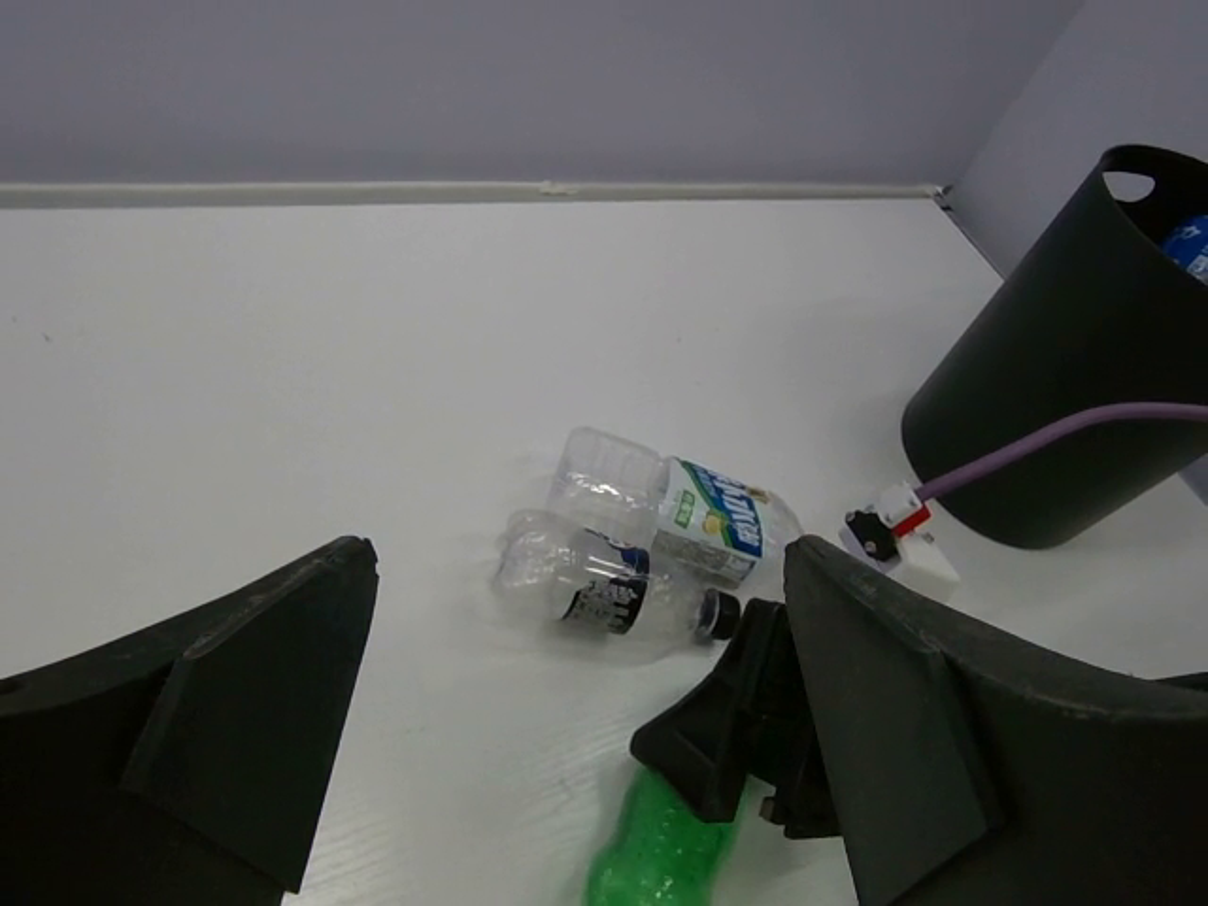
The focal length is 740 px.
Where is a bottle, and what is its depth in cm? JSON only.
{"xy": [665, 504], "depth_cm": 45.7}
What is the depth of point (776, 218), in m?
0.800
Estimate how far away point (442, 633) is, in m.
0.437
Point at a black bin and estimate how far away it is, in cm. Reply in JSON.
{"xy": [1097, 321], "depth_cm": 45.9}
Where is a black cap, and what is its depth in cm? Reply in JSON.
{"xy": [720, 608], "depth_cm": 45.7}
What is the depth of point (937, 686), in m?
0.083
